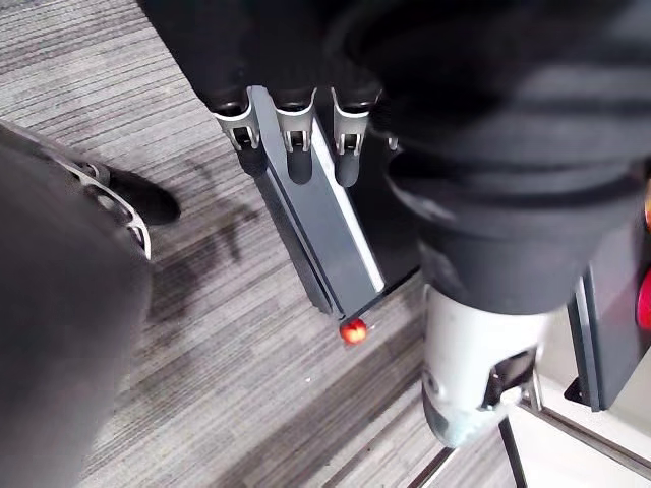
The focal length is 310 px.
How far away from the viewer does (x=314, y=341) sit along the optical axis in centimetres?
69.5

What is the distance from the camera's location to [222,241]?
58.3 cm

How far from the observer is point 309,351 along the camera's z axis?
0.69m

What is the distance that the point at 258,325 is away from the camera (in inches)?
24.95

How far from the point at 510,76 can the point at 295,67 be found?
5.7cm

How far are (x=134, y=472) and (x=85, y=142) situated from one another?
582 mm

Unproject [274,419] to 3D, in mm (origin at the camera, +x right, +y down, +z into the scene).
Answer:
(-131, 365, 675)

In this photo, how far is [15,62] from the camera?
43.1cm

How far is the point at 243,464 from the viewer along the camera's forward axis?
0.66m

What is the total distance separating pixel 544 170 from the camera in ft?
0.18

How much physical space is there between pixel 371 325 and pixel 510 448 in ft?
2.43

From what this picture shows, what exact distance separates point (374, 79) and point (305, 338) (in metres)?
0.66

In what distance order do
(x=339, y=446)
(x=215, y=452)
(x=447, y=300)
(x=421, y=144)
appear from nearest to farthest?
1. (x=421, y=144)
2. (x=447, y=300)
3. (x=215, y=452)
4. (x=339, y=446)

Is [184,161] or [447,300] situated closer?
[447,300]

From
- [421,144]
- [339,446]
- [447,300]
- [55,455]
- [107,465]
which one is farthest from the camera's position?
[339,446]

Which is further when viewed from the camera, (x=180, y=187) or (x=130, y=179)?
(x=180, y=187)

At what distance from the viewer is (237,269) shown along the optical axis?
1.973ft

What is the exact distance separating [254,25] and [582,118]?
6.7 centimetres

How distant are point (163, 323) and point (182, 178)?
262 mm

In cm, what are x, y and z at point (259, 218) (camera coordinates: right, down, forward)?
(-14.7, -6.8, 60.8)

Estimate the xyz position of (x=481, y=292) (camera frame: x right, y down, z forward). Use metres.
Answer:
(0.036, 0.010, 0.075)

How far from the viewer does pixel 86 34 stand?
463 mm

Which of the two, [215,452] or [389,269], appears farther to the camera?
[215,452]
